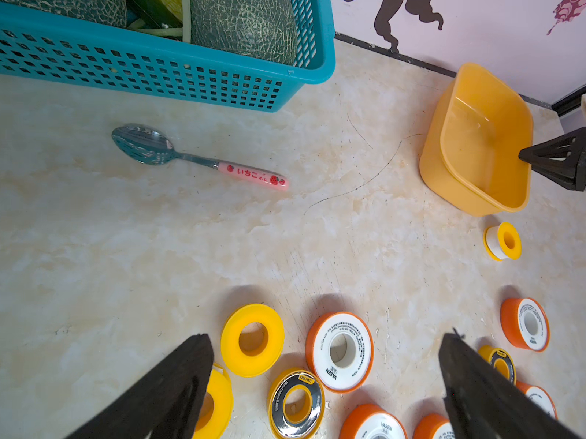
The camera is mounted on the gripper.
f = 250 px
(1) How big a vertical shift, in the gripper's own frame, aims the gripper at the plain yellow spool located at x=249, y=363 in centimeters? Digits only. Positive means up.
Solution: -12.4
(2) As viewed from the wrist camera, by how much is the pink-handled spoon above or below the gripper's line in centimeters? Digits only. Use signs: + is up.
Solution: +3.8
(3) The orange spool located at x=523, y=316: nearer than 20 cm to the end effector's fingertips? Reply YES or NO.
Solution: NO
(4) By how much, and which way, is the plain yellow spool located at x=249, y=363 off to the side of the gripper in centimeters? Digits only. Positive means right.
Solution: -6.2
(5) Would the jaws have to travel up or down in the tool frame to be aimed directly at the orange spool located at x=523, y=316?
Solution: down
